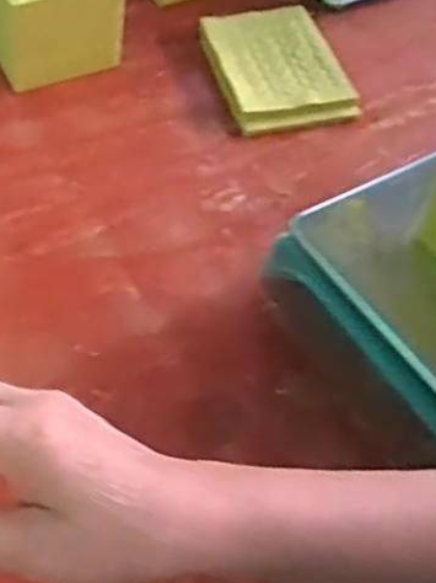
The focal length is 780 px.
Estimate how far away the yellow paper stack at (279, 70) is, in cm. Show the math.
Opposite edges: (200, 19), (359, 115)
Actual size ≈ 19.3 cm
Size in the image = sqrt((359 - 200)^2 + (115 - 19)^2) = 186 px
Distance = focal length * actual size / size in the image = 780 * 19.3 / 186 = 80.9 cm
